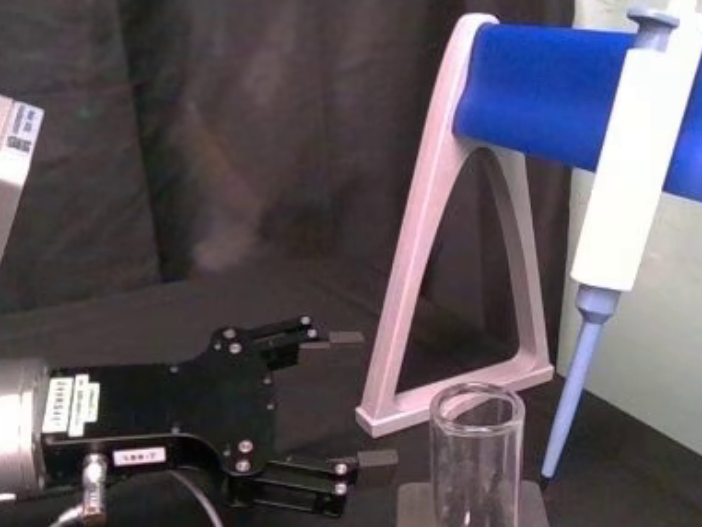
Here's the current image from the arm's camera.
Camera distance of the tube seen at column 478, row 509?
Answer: 13.6 centimeters
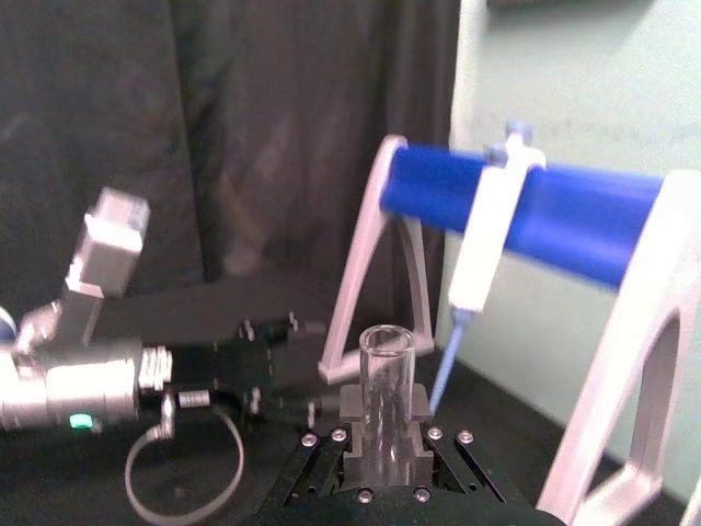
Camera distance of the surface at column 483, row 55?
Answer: 77.7 centimeters
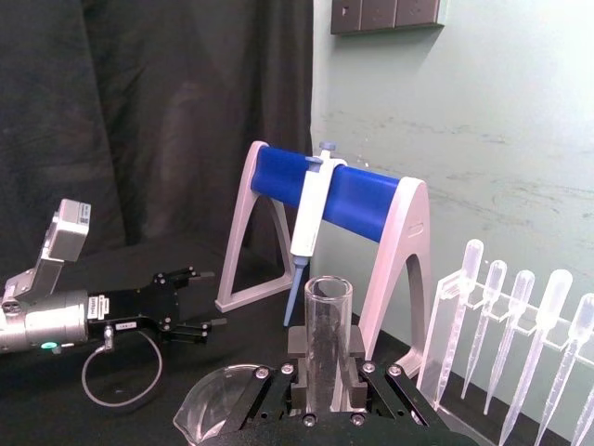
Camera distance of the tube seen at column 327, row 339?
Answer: 13.7 centimeters
